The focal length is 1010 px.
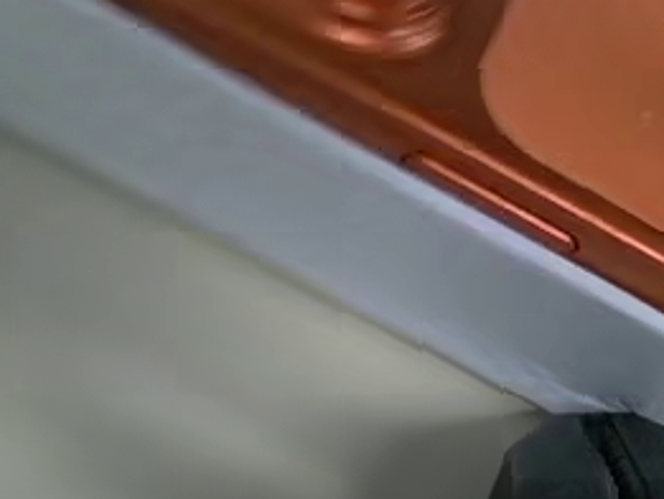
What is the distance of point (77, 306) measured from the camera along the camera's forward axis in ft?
0.31

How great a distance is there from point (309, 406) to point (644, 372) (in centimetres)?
3.1

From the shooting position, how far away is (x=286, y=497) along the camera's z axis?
89mm

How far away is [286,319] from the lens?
98 millimetres

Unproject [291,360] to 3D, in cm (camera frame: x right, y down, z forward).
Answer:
(-0.4, 1.0, 9.5)

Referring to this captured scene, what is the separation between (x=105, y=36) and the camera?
0.09 metres

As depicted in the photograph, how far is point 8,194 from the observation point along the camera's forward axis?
0.316 feet

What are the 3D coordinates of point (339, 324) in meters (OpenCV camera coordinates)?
(0.001, 0.007, 0.099)

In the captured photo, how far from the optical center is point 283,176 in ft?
0.29

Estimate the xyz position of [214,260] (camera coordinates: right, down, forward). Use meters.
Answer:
(-0.011, 0.001, 0.099)

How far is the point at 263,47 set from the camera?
0.09 meters

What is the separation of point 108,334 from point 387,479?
1.10 inches

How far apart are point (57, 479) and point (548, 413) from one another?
0.152 feet

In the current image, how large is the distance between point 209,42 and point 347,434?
36mm

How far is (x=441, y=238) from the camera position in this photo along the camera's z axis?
3.40 inches

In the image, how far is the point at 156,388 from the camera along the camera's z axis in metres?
0.09

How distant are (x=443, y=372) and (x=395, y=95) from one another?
1.14 inches
